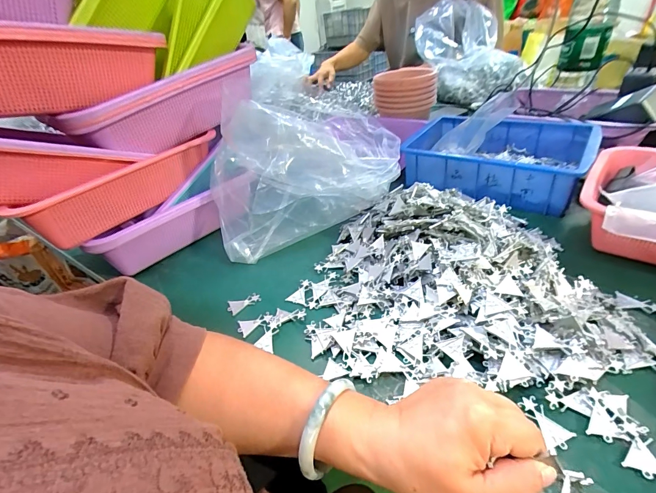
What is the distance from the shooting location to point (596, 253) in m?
0.48

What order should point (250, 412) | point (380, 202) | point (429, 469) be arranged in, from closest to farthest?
point (429, 469) → point (250, 412) → point (380, 202)

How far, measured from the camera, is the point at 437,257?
433mm

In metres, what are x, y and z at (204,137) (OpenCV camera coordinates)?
(-0.192, -0.169, 0.540)

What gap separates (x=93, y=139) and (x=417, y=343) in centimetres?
45.9

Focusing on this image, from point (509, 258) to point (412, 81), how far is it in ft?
1.87

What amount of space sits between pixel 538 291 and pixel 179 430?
1.234 ft

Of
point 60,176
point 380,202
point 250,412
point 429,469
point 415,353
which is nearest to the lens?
point 429,469

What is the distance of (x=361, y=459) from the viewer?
0.701ft

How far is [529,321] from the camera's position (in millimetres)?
365

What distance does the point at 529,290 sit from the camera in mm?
378

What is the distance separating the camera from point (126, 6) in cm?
61.2

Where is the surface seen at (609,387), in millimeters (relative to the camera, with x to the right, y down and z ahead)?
(264, 132, 324)

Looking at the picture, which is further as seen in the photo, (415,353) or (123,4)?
(123,4)

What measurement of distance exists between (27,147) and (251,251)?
29.4 cm

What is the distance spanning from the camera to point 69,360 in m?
0.18

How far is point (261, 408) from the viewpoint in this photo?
24.4 centimetres

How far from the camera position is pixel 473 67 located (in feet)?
3.35

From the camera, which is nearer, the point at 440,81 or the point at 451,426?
the point at 451,426

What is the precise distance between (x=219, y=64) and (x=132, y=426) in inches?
19.61

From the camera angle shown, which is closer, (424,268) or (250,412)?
(250,412)

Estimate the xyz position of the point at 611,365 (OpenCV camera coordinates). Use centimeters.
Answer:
(27.6, 11.6, 33.7)

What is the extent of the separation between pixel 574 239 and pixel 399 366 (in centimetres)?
34.2
